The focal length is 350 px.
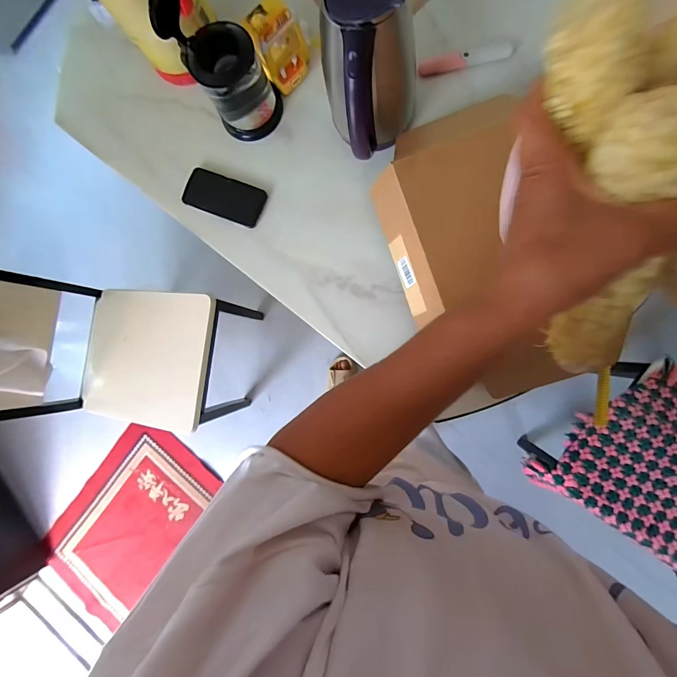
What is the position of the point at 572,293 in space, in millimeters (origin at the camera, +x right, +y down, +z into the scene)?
(133, -26, 190)

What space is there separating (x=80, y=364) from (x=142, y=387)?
19.3 centimetres

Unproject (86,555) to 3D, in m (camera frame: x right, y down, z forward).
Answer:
(-1.069, 0.920, 1.575)

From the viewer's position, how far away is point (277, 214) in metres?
0.676

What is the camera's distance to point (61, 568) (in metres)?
1.584

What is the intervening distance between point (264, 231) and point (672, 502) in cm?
114.3

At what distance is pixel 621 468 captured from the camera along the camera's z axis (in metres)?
0.847

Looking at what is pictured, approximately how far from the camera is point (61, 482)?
5.328ft

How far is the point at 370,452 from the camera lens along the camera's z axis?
28.3cm

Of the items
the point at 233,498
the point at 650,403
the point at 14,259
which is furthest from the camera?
the point at 14,259

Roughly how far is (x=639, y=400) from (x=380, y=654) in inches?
38.75

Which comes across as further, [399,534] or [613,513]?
[613,513]

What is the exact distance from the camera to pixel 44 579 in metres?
1.560

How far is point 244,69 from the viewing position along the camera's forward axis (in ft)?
1.880

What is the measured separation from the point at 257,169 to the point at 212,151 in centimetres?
11.3

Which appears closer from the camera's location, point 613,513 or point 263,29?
point 263,29

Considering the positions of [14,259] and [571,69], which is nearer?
[571,69]

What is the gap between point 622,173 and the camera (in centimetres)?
16.9

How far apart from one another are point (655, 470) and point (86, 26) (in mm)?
1631

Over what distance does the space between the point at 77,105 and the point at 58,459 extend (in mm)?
1467

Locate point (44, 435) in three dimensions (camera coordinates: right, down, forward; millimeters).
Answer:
(-1205, 391, 1503)

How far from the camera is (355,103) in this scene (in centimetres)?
46.5

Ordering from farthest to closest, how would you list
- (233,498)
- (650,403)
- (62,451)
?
(62,451) → (650,403) → (233,498)
